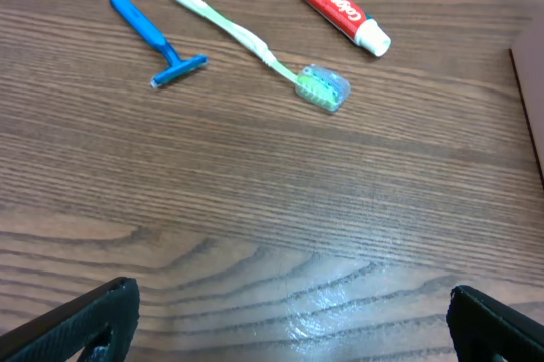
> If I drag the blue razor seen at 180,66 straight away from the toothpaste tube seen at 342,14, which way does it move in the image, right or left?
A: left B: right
A
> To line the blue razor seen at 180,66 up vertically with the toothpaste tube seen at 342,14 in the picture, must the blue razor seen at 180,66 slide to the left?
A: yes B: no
B
